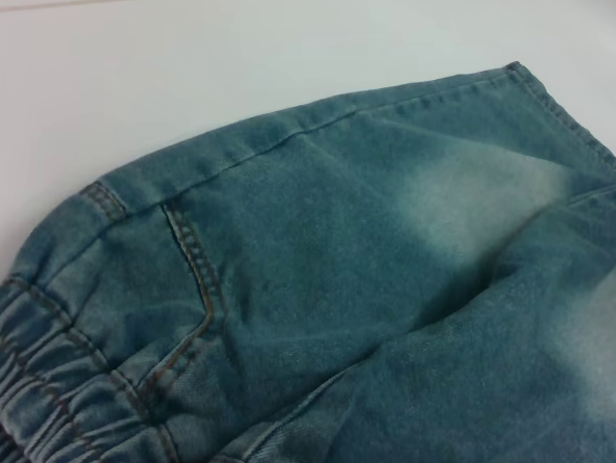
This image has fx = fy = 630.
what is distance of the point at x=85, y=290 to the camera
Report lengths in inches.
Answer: 10.2 in
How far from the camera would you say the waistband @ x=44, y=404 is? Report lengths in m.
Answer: 0.226 m
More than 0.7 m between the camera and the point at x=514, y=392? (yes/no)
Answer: no
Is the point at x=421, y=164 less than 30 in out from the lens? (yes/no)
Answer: yes
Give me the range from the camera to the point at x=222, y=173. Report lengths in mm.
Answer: 338 mm
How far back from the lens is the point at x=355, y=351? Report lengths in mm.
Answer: 291 mm
